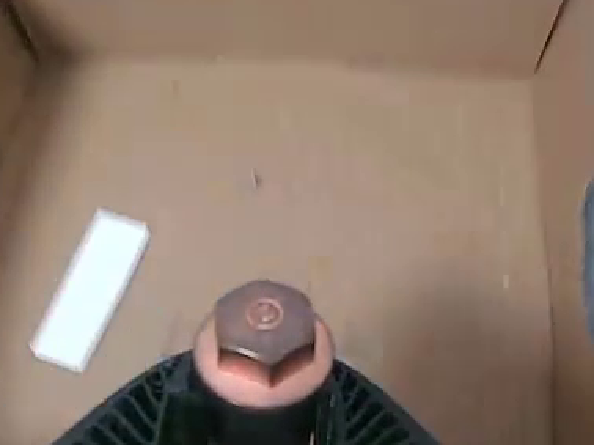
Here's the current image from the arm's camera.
**If this photo were printed on thin paper, held up to a light and viewed from the back, on which side would the cardboard box @ (x=574, y=115) be: left or right?**
left

**Does moving the cardboard box @ (x=574, y=115) to the image centre require decreasing its x-coordinate?**
yes

